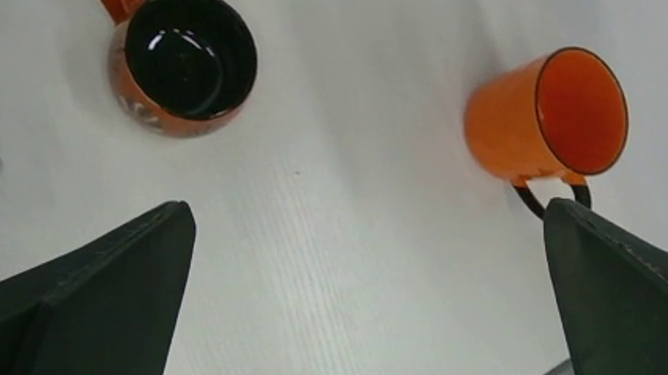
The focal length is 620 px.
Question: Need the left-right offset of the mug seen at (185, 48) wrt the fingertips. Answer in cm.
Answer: 11.0 cm to the left

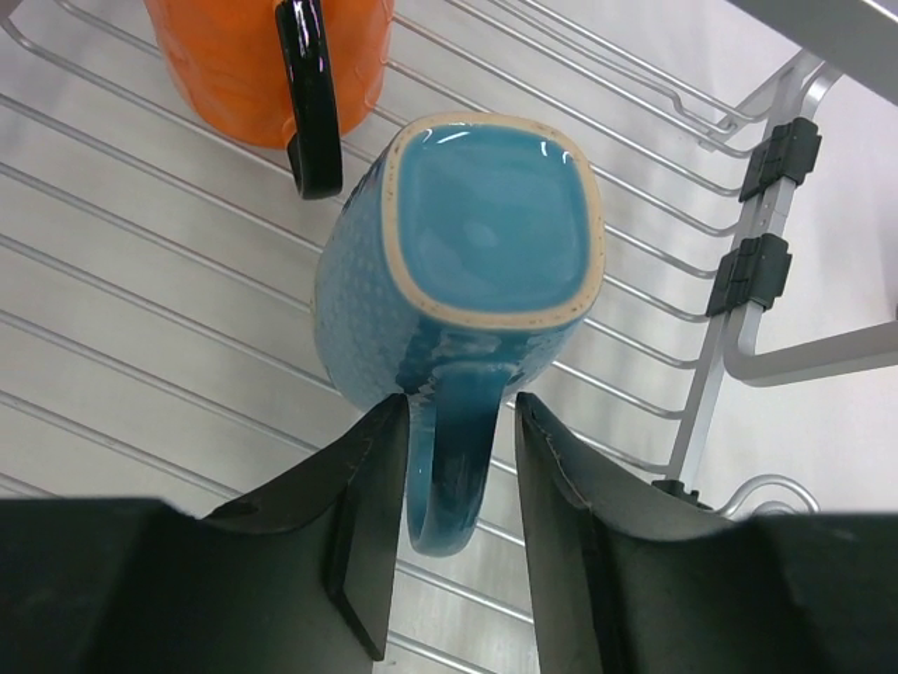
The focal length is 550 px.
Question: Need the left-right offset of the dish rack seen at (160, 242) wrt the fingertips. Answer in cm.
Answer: 13.1 cm to the left

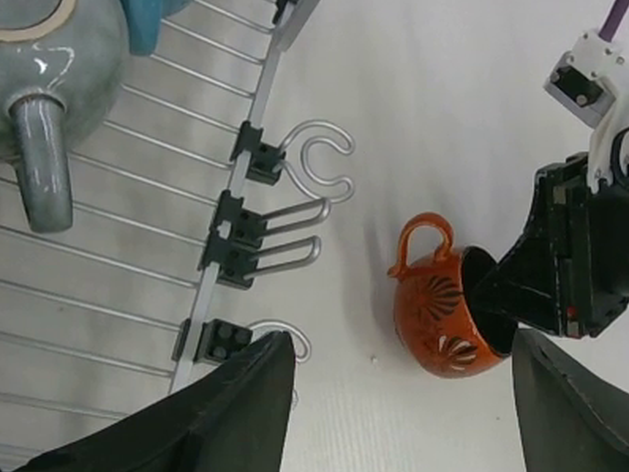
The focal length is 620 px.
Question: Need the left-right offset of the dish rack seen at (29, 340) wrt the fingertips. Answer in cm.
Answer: 19.1 cm to the left

